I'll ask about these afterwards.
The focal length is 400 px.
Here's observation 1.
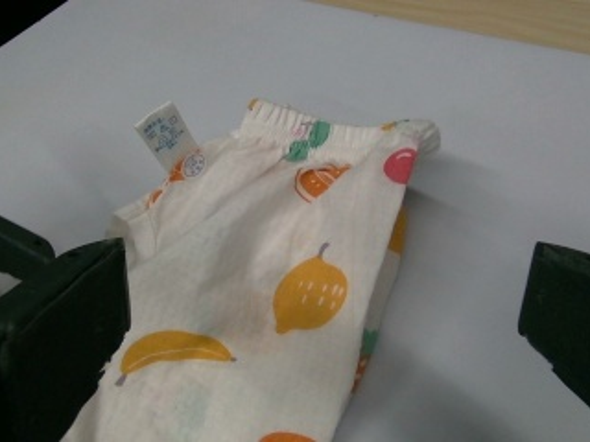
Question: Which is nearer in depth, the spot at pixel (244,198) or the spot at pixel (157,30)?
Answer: The spot at pixel (244,198)

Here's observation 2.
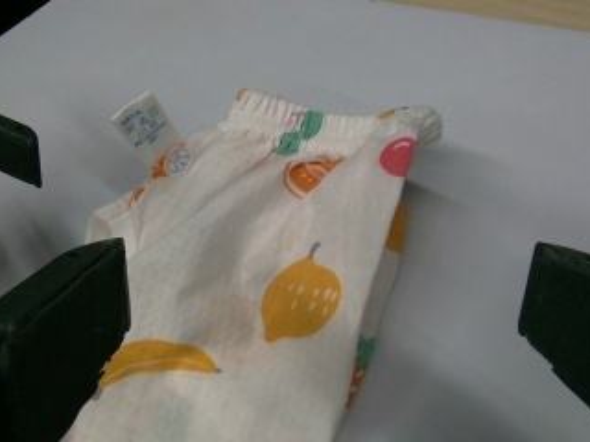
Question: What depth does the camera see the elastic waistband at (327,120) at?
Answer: About 17.8 cm

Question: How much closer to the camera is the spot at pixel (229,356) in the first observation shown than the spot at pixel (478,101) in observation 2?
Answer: 3.2 cm

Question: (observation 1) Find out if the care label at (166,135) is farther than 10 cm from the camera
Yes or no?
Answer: Yes

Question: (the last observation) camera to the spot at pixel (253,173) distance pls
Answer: About 16.4 cm

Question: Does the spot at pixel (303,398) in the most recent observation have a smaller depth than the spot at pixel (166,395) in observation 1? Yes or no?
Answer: Yes

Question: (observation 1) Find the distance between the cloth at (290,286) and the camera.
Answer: About 16.1 cm

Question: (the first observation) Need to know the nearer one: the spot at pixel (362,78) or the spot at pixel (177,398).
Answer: The spot at pixel (177,398)

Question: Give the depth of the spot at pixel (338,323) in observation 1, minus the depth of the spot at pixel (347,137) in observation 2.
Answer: -2.3 cm

